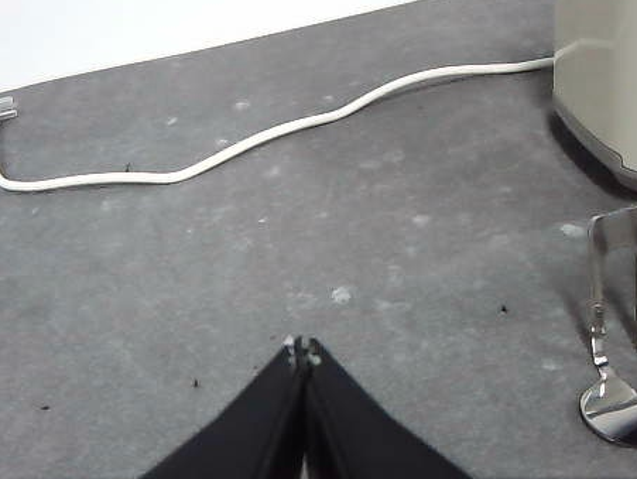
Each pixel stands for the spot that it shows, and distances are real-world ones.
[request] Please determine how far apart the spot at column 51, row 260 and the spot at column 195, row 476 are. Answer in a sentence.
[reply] I'd say 359 mm.
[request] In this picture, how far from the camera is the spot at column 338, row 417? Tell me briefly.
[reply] Roughly 96 mm.
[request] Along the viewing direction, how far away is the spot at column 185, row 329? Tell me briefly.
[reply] Maybe 325 mm.
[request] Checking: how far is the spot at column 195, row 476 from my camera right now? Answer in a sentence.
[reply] I'd say 80 mm.
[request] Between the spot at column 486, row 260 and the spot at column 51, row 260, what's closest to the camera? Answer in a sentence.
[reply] The spot at column 486, row 260 is closer to the camera.
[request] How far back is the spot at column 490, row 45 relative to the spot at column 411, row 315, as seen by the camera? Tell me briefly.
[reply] Looks like 264 mm.
